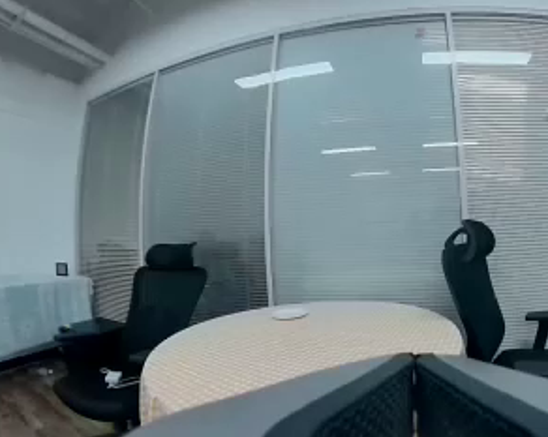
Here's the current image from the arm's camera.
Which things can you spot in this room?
Office chairs, cloth-covered tables, a white round object, glass panels with blinds
What's the depth of the plate at x=289, y=314 in this frame?
1.19m
Can you estimate how far the plate at x=289, y=314 is from point x=475, y=59?
1.64m
Point x=413, y=257: less than 2.5m from camera? True or false?
True
Under 0.6m from the camera, point x=475, y=59? True or false?
False
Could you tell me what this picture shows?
It shows an office-like room with black chairs around a table covered in a patterned cloth, in front of glass panels with blinds.
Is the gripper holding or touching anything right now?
No, the gripper doesn't appear to be holding or touching anything.
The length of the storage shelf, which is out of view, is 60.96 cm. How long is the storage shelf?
The storage shelf is 60.96 cm long.
